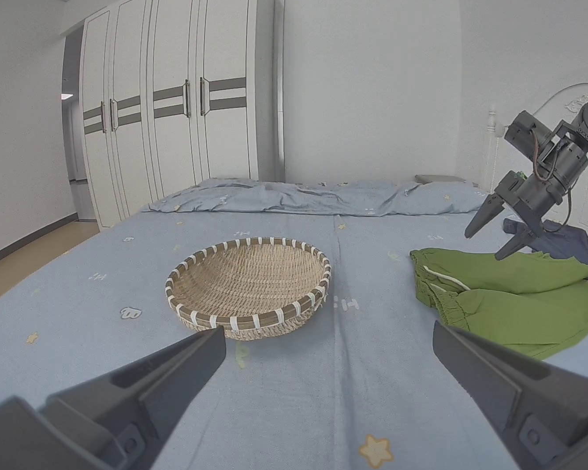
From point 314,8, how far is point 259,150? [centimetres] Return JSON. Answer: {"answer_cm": 131.1}
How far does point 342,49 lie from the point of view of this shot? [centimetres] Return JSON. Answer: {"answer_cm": 144.2}
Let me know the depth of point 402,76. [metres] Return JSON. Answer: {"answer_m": 1.451}
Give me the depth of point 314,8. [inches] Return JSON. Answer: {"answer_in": 51.8}
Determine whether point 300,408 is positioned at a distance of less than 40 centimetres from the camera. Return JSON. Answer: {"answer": true}
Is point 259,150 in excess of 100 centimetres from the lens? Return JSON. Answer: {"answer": true}
